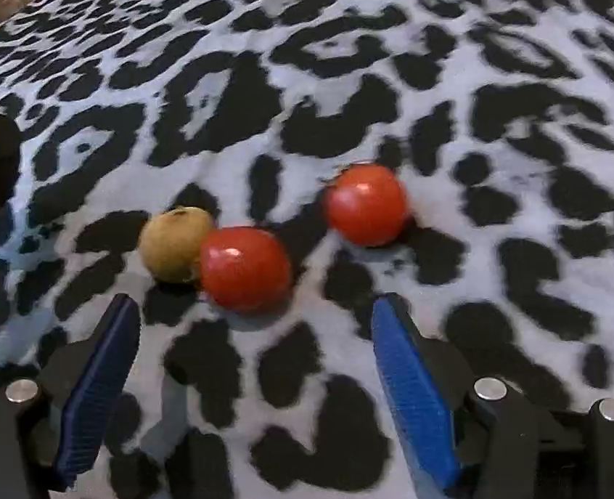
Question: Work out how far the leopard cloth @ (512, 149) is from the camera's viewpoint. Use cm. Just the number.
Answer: 15.8

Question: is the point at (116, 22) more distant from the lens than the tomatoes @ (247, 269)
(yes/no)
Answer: yes

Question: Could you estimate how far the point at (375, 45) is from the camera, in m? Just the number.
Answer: 0.202

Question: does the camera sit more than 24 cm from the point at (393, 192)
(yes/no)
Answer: no

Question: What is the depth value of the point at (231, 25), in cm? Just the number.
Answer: 23.6

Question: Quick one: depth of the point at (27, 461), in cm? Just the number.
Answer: 5.7

